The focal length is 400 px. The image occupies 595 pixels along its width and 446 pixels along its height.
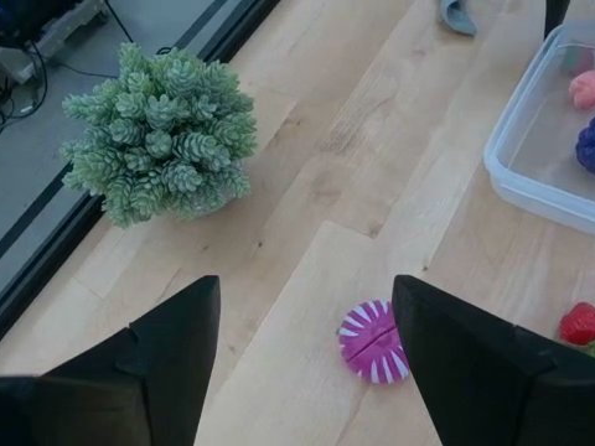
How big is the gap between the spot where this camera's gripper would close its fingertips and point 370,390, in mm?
205

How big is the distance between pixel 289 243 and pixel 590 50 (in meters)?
0.304

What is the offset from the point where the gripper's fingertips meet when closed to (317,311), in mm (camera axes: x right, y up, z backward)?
(12, -49, -206)

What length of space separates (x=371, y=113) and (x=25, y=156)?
196.8 cm

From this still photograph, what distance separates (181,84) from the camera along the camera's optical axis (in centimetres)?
27.3

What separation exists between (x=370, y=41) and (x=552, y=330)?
1.093 feet

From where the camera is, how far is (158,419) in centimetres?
6.2

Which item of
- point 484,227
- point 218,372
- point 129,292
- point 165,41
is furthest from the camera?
point 165,41

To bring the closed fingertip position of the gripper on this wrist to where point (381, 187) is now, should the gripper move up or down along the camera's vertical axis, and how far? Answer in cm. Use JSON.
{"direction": "up", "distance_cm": 5.1}

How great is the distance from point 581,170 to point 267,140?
0.272 m

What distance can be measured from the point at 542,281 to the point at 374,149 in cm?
17.3

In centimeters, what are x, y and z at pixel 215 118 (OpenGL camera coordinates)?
(-6.1, 7.7, -29.1)

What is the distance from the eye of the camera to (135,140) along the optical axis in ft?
0.876

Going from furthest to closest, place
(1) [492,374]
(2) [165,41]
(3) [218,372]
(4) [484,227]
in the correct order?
(2) [165,41] > (4) [484,227] > (3) [218,372] > (1) [492,374]

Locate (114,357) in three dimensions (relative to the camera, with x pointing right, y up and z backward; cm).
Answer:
(-2.9, -2.1, -6.1)

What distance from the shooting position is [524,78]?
0.355 meters

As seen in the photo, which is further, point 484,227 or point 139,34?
point 139,34

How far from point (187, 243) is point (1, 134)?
6.981 feet

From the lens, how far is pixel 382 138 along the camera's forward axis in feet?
1.259

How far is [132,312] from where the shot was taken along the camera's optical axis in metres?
0.340

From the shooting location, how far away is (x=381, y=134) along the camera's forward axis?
386 millimetres

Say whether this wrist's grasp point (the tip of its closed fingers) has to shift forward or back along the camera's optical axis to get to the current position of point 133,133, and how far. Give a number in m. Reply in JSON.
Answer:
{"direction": "forward", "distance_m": 0.154}

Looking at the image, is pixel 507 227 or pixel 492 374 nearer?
pixel 492 374

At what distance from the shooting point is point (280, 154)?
1.294 ft

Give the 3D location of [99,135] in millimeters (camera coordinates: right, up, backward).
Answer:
(-136, 60, -267)

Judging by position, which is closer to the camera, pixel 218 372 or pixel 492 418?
pixel 492 418

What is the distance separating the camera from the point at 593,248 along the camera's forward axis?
0.307 meters
